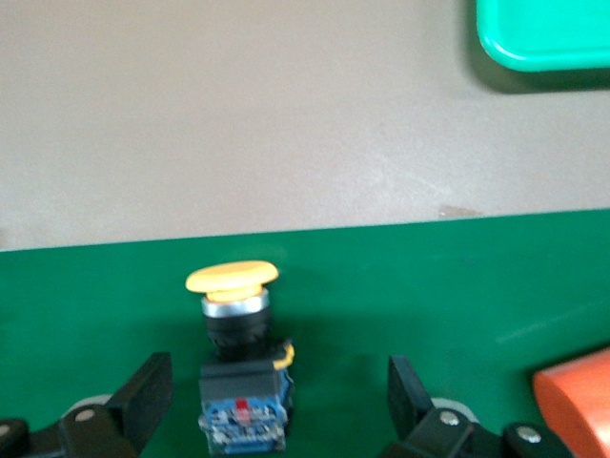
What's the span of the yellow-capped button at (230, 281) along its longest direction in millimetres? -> 42
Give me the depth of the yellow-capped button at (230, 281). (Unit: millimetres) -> 163
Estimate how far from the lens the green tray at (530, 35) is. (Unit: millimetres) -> 244
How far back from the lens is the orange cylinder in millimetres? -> 142
